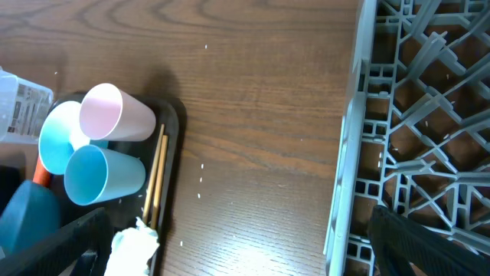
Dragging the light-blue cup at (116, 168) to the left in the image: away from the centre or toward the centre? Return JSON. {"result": "away from the centre"}
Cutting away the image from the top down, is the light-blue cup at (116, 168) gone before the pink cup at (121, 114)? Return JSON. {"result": "no"}
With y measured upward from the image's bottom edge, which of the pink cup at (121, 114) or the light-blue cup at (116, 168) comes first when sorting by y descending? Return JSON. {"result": "the pink cup"}
